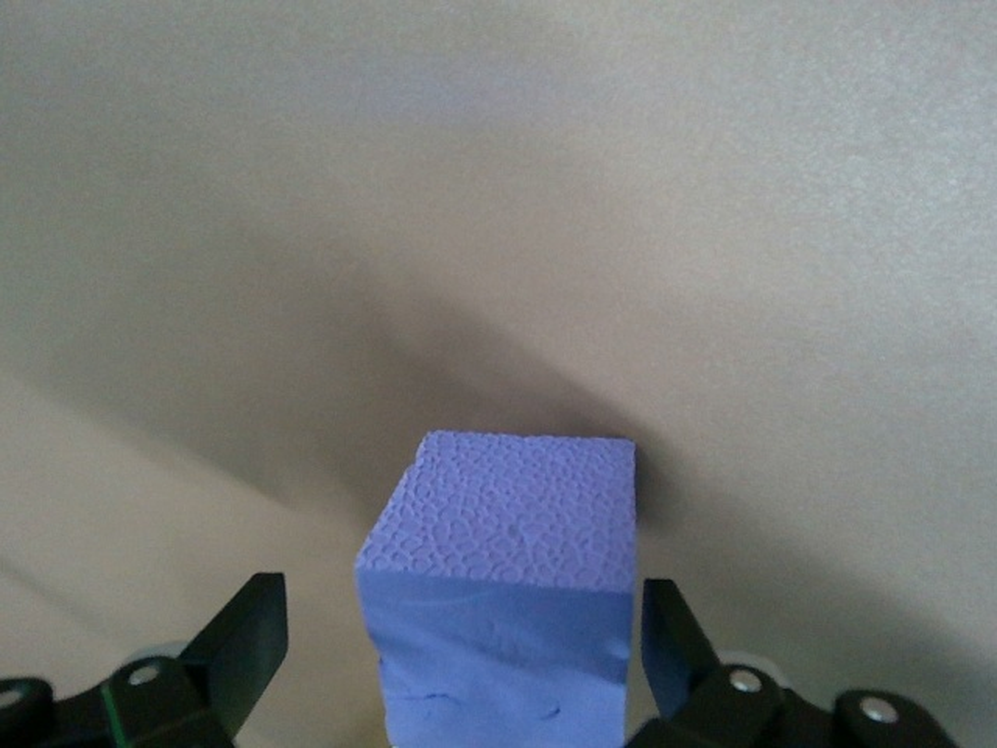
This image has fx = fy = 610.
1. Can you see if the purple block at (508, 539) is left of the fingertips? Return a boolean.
False
